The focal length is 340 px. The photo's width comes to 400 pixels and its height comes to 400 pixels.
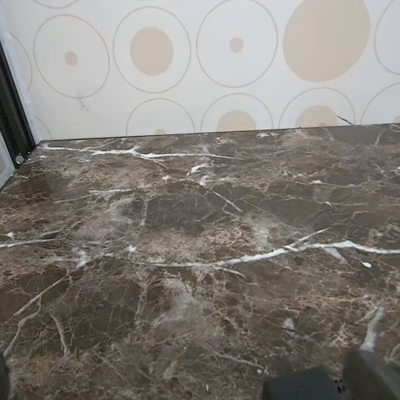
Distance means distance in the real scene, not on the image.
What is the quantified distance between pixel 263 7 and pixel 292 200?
0.763 feet

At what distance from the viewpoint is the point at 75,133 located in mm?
504

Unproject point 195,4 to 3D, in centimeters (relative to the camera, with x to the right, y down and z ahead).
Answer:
(-0.6, -22.8, 41.1)

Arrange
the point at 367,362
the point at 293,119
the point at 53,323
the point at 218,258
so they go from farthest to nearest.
1. the point at 293,119
2. the point at 218,258
3. the point at 53,323
4. the point at 367,362

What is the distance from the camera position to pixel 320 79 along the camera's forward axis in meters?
0.462

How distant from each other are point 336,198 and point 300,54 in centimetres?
20.3

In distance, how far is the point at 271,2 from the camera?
1.347 feet

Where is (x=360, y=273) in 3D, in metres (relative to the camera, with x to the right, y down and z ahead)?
(0.120, 0.051, 0.271)

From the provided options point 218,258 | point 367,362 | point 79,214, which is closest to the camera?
point 367,362

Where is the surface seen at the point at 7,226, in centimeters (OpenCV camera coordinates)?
(-19.1, 2.5, 32.9)

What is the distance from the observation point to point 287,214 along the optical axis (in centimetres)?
32.7

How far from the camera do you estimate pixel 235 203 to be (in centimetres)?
34.3

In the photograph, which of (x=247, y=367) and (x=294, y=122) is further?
(x=294, y=122)

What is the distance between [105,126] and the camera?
0.497 meters

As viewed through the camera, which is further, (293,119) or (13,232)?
(293,119)

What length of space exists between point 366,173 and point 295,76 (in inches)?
6.45

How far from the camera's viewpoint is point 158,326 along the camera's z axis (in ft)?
0.800

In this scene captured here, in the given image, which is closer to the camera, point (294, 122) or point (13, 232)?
point (13, 232)

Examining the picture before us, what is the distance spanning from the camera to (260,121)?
19.44 inches

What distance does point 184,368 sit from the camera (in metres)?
0.221

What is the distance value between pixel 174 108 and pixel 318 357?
1.161 feet

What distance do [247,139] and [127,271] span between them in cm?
23.4

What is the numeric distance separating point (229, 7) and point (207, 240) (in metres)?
0.280
